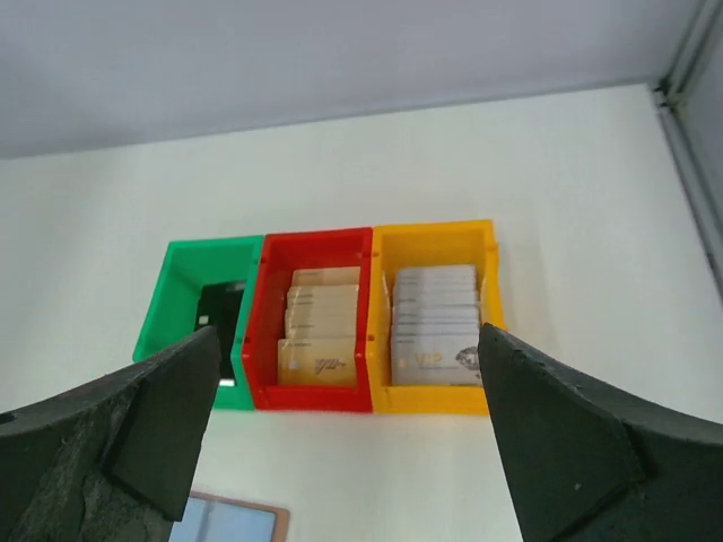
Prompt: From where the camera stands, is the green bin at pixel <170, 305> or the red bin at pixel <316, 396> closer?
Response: red bin

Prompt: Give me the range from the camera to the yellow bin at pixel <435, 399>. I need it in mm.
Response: 401

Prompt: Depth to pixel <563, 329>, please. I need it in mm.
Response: 445

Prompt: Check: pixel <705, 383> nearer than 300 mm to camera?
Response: No.

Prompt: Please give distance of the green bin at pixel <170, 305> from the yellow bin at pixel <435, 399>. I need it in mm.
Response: 305

